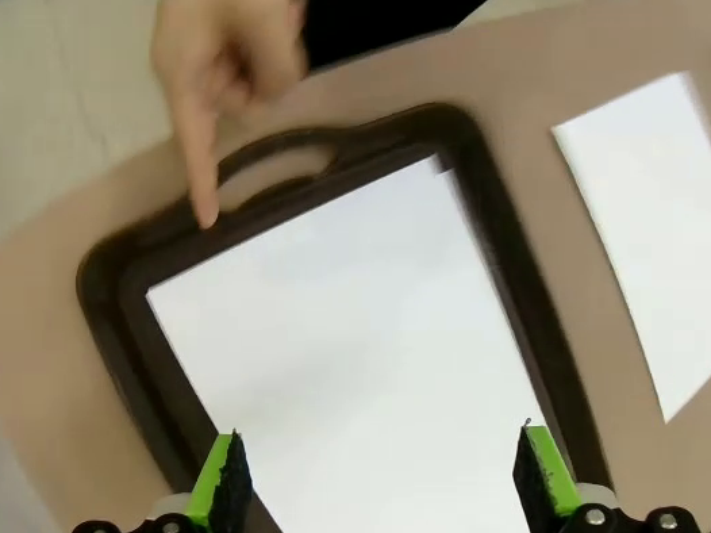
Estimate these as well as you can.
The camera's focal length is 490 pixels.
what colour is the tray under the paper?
The tray is a very dark brown, close to black.
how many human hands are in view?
one
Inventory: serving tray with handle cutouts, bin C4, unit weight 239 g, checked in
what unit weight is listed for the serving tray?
239 g
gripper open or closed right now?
open
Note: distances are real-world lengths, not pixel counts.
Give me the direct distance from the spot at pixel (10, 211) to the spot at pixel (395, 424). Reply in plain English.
Going straight from the spot at pixel (10, 211) to the spot at pixel (395, 424) covers 1193 mm.
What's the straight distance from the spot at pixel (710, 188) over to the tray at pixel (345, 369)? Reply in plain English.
The actual distance between the spot at pixel (710, 188) and the tray at pixel (345, 369) is close to 417 mm.
